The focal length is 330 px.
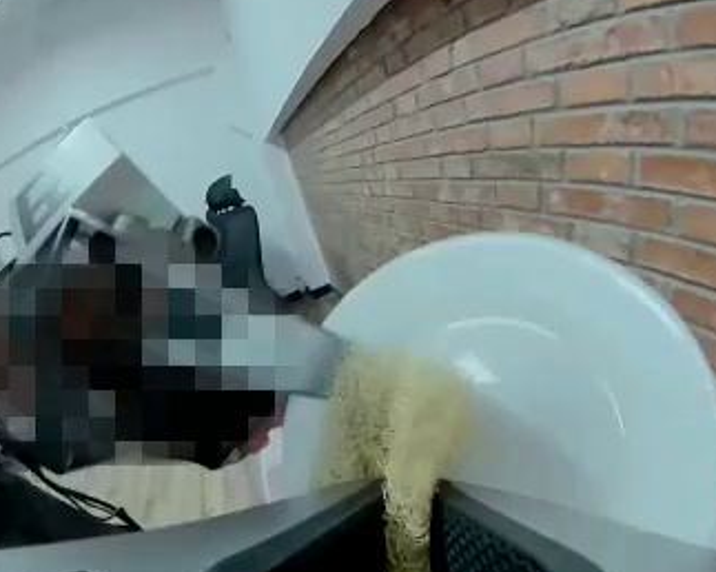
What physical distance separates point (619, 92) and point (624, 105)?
0.019 metres

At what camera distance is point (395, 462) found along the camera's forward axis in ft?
0.290

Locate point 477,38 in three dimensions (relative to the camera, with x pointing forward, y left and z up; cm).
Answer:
(52.1, -20.3, 46.0)

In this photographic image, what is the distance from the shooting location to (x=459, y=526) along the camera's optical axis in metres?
0.074

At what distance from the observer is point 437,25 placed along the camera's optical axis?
59.9cm

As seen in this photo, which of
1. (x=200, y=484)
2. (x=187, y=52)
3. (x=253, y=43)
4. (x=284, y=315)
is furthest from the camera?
(x=187, y=52)

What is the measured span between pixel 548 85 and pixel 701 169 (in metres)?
0.262

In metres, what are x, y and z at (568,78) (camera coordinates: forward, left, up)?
(0.395, -0.295, 0.313)

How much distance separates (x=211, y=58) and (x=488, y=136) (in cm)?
272.8

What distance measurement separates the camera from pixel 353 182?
146.2cm

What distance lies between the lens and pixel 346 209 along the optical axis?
5.604 ft

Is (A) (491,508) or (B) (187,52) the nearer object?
(A) (491,508)

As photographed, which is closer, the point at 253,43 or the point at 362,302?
the point at 362,302

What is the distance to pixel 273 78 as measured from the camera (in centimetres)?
150.6

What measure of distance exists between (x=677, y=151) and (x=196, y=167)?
2933 millimetres

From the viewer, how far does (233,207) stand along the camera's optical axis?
192.3 cm

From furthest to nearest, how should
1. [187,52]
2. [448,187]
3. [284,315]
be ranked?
[187,52], [448,187], [284,315]

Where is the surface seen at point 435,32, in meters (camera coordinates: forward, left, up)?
(0.614, -0.146, 0.541)

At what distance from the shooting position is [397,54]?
77.5 cm

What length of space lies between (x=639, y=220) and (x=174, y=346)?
53.2 centimetres

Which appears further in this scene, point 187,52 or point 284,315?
point 187,52

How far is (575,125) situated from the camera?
0.417 metres

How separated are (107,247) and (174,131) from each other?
2949mm
